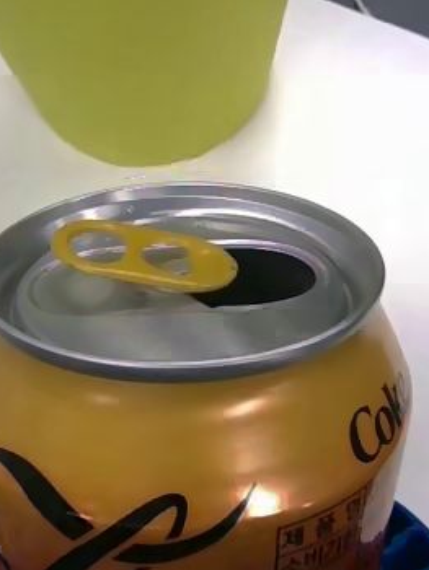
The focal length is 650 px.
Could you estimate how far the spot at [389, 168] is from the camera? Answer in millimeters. roughly 378 millimeters
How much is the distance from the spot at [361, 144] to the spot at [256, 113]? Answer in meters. roughly 0.066 meters
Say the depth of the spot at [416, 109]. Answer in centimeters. roughly 38.9 centimeters
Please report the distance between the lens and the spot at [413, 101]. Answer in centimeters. roughly 39.1 centimeters
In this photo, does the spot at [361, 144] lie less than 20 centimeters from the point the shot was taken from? no
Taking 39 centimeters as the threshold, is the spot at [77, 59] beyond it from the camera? no
